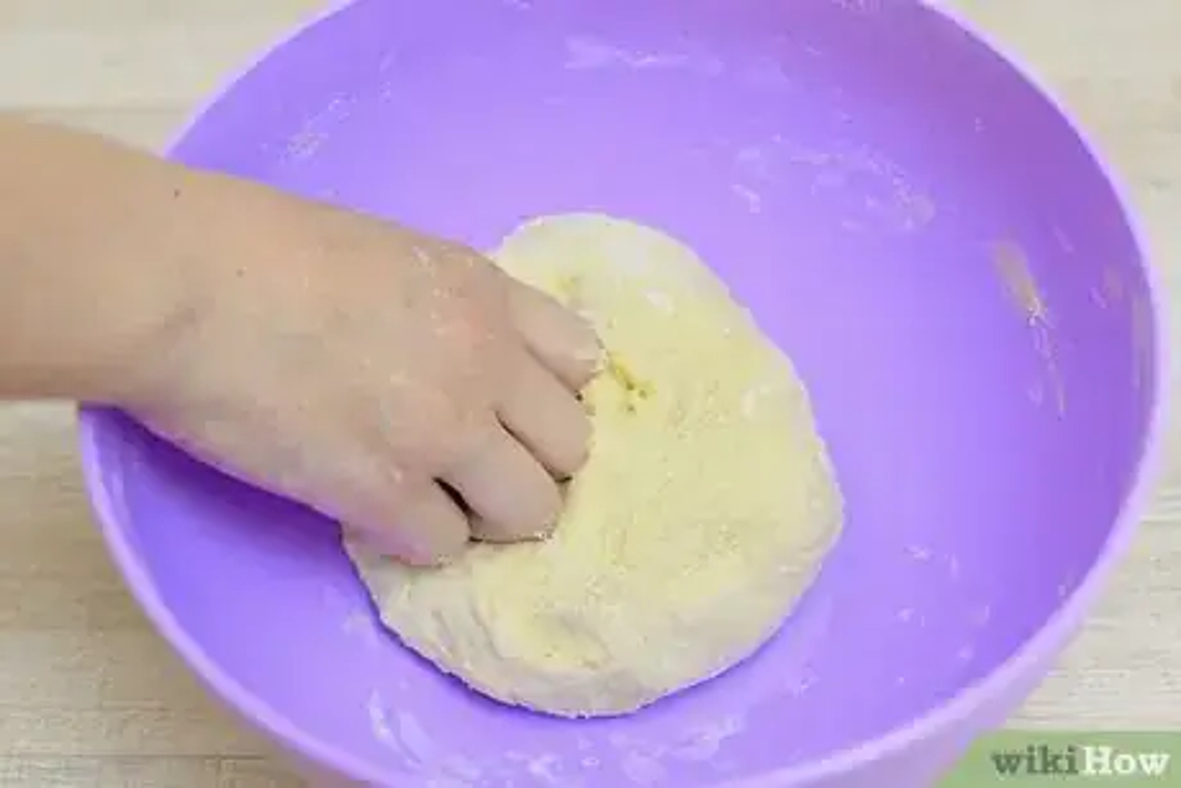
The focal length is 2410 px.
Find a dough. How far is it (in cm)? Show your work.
Position in the image: (643, 499)
Endpoints: (555, 709), (720, 283)
Apparent size = √((720 − 555)² + (709 − 283)²) = 457 px
Real size ≈ 13.0 cm
Depth = focal length × real size ÷ apparent size = 2410 × 13.0 ÷ 457 = 68.6 cm
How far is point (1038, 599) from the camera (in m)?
0.661
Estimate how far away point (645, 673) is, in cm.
66.9
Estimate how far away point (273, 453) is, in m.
0.626
